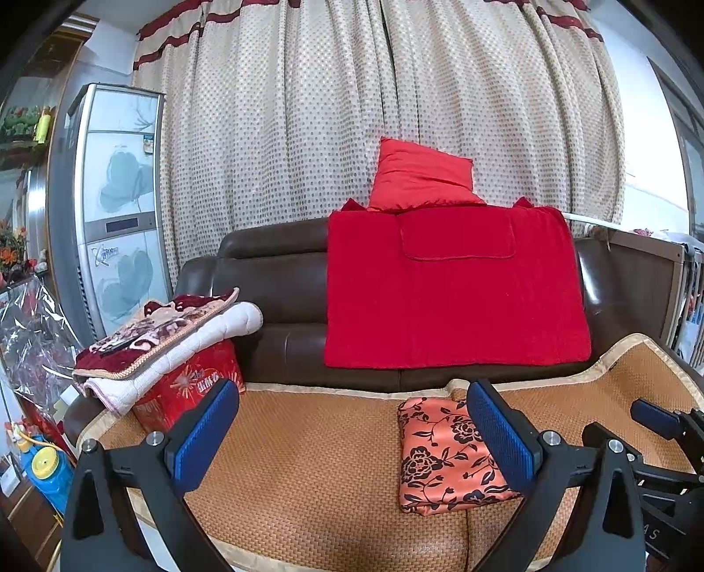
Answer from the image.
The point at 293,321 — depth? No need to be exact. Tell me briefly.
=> The camera is separated from the point at 293,321 by 91 cm.
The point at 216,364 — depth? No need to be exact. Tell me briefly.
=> The camera is separated from the point at 216,364 by 68 cm.
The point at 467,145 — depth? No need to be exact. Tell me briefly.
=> The camera is separated from the point at 467,145 by 104 cm.
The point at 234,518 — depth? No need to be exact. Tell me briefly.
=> The camera is separated from the point at 234,518 by 34 cm.
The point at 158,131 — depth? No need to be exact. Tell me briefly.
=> The camera is separated from the point at 158,131 by 101 cm.
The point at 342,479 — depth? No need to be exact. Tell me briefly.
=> The camera is separated from the point at 342,479 by 44 cm.
